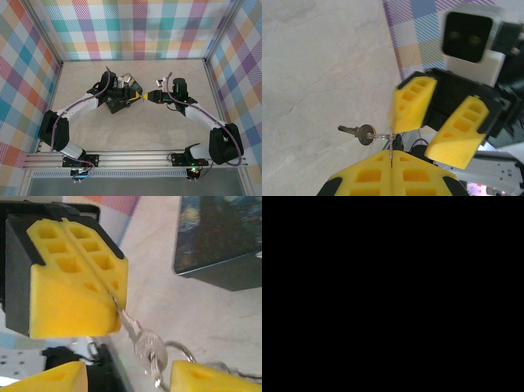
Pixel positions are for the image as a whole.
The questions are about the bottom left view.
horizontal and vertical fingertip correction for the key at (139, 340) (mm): right: 5 / up: 2
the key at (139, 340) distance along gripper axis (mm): 15
